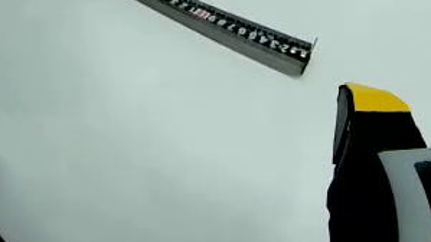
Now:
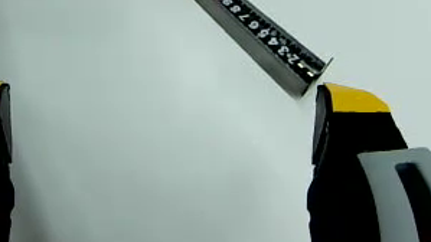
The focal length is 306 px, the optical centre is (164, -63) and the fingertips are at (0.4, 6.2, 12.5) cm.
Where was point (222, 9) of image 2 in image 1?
[209, 25]
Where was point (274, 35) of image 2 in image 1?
[262, 34]
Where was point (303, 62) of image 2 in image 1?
[295, 48]
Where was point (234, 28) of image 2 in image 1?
[224, 37]
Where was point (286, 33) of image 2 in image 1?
[271, 30]
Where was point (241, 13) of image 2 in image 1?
[228, 24]
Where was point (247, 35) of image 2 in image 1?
[238, 40]
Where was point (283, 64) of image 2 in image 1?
[278, 54]
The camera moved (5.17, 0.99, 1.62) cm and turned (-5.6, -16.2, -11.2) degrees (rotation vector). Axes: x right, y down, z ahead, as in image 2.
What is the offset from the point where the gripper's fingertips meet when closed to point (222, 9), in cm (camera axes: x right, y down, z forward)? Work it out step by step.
Same point in image 1: (209, 25)
Lens distortion: small
With the camera's turn undone = (209, 25) rotated by (5.6, 16.2, 11.2) degrees = (284, 15)
Shift in x = 284 - 222 = 62 px
Pixels from centre = 284 - 164 = 120 px
Depth = (focal length · move right - pixels from centre · move ahead) / shift = (306 · 5.17 - 120 · 1.62) / 62 = (1582.02 - 194.4) / 62 = 1387.62 / 62 = 22.4 cm
Right of the camera ≈ 4.4 cm
Down from the camera ≈ 5.4 cm
Offset = (right, down, depth) - fingertips = (4.4, 5.4, 22.4) - (0.4, 6.2, 12.5) = (4.0, -0.8, 9.9) cm
Between the fingers? no
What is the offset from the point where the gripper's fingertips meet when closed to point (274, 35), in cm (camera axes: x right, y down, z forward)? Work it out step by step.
Same point in image 1: (262, 34)
Lens distortion: significant, but it mostly cancels in the depth
With the camera's turn undone = (262, 34) rotated by (5.6, 16.2, 11.2) degrees = (343, 40)
Shift in x = 343 - 274 = 69 px
Pixels from centre = 343 - 164 = 179 px
Depth = (focal length · move right - pixels from centre · move ahead) / shift = (306 · 5.17 - 179 · 1.62) / 69 = (1582.02 - 289.98) / 69 = 1292.04 / 69 = 18.7 cm
Right of the camera ≈ 7.4 cm
Down from the camera ≈ 6.5 cm
Offset = (right, down, depth) - fingertips = (7.4, 6.5, 18.7) - (0.4, 6.2, 12.5) = (7.0, 0.3, 6.2) cm
Between the fingers? no
